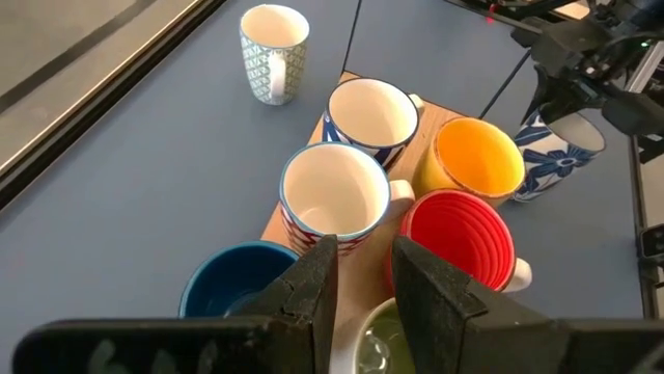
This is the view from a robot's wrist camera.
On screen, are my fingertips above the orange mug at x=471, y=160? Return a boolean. false
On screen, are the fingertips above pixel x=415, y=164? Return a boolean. false
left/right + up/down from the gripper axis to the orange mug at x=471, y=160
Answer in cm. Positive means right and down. [12.5, 3.1]
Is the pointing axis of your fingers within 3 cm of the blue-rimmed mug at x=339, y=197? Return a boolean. false
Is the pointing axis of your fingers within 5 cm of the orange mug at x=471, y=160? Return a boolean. false
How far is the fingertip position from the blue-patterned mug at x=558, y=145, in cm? 34.7
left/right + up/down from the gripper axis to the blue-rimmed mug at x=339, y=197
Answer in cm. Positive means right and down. [-0.6, 5.8]
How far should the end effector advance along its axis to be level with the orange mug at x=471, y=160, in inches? 8.9
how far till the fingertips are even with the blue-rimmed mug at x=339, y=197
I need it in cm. 19.4
